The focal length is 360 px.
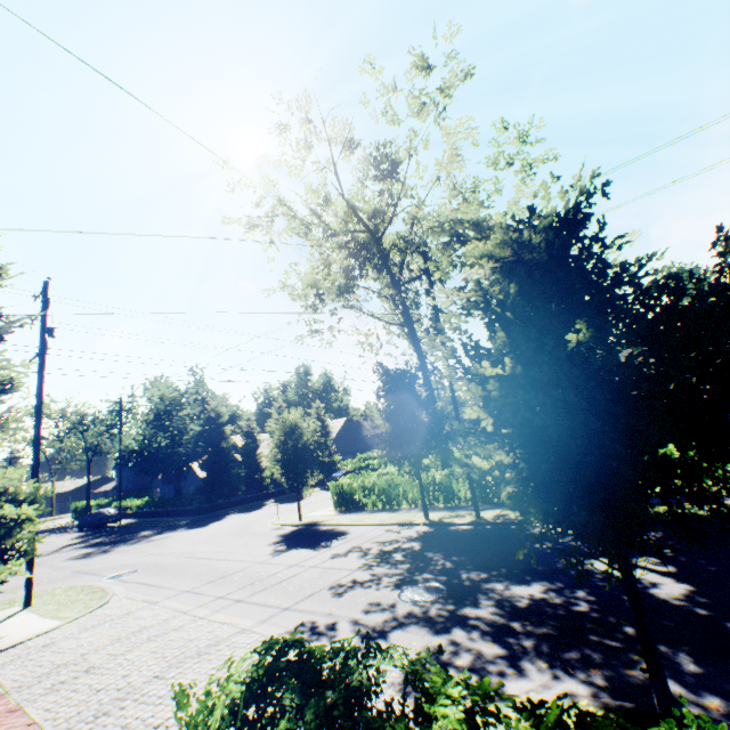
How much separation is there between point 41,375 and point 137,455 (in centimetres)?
2838

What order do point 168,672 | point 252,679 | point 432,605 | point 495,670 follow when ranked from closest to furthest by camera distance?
1. point 252,679
2. point 495,670
3. point 168,672
4. point 432,605

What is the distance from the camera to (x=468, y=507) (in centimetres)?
1734

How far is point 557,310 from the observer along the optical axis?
14.7 feet

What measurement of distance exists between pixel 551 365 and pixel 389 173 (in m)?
17.7

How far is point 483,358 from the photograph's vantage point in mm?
4895

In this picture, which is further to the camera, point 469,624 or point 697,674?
point 469,624

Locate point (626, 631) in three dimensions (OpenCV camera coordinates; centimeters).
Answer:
(417, 424, 582)

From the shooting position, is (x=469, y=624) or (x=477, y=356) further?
(x=469, y=624)

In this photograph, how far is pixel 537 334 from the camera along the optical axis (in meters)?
4.05

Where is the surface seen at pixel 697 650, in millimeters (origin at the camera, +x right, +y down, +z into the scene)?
(4672, 4015, 5129)

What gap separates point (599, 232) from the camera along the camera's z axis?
4.09 m

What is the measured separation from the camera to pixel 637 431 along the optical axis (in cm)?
371

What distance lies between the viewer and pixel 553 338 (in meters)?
4.44

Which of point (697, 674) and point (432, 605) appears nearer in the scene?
point (697, 674)

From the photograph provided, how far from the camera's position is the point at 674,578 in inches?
288

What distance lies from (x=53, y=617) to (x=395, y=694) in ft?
36.2

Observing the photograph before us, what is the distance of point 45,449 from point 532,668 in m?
95.6

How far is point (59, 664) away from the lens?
24.9ft

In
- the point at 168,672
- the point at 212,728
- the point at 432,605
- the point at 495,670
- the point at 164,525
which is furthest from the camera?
the point at 164,525

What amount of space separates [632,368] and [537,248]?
6.18 feet

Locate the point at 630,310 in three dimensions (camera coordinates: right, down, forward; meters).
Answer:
(2.25, -0.46, 3.09)

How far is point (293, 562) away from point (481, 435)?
10.7m
